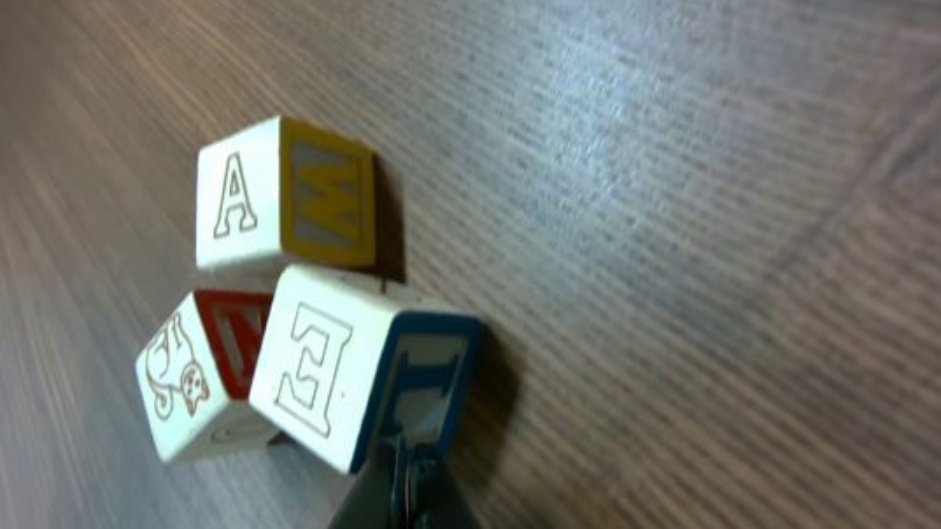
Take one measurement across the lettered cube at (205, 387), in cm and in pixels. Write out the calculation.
True size ≈ 3.9 cm
Edge pixels: (202, 289), (208, 454)
Size in the image = √((208 − 202)² + (454 − 289)²) = 165 px
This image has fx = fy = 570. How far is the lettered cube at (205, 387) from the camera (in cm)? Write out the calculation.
Distance from the camera = focal length × true size / size in the image = 570 × 3.9 / 165 = 13.5 cm
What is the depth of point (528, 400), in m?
0.110
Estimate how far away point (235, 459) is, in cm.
16.2
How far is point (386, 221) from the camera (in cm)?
13.6
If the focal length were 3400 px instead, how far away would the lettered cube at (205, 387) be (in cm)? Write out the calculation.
Distance from the camera = focal length × true size / size in the image = 3400 × 3.9 / 165 = 80.4 cm
